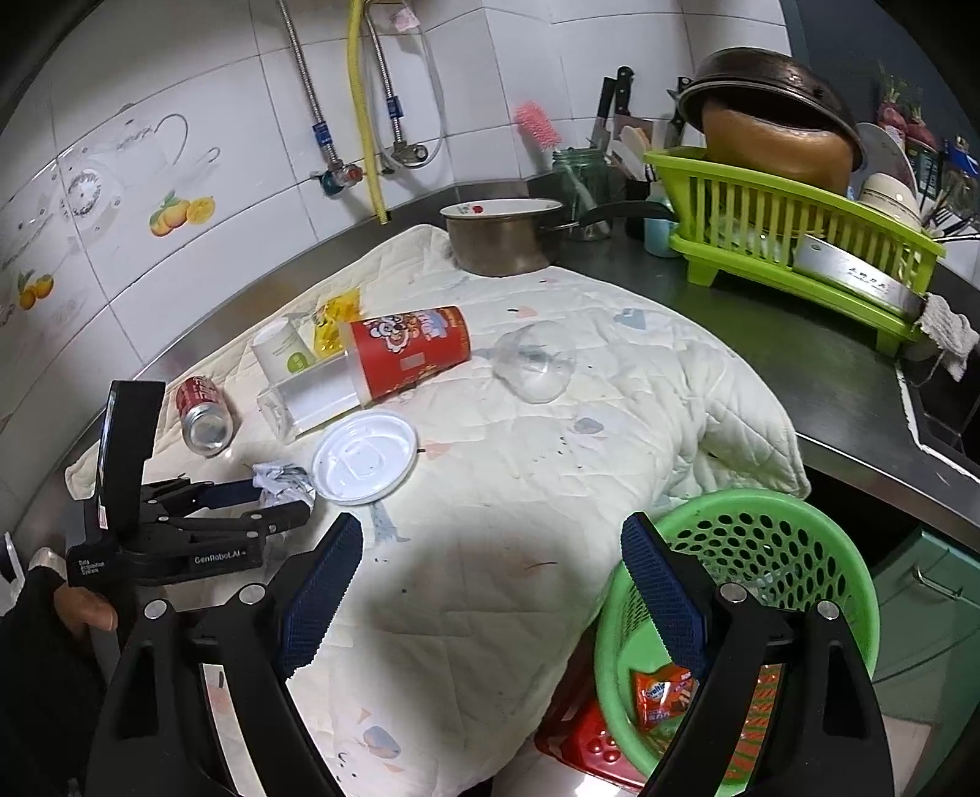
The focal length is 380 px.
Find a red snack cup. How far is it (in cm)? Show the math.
Pixel: (399, 350)
Endpoints: (351, 364), (467, 330)
Span in the image = √((467 − 351)² + (364 − 330)²) = 121 px
True span ≈ 11.0 cm
Depth = focal length × true span ÷ span in the image = 380 × 11.0 ÷ 121 = 34.5 cm
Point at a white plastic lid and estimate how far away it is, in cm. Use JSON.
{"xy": [365, 455], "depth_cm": 30.7}
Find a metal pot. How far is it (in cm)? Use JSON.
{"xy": [495, 236], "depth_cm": 47.3}
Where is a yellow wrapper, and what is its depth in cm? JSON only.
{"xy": [338, 308], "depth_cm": 43.6}
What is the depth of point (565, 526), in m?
0.229
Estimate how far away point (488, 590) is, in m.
0.207
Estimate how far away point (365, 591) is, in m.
0.217
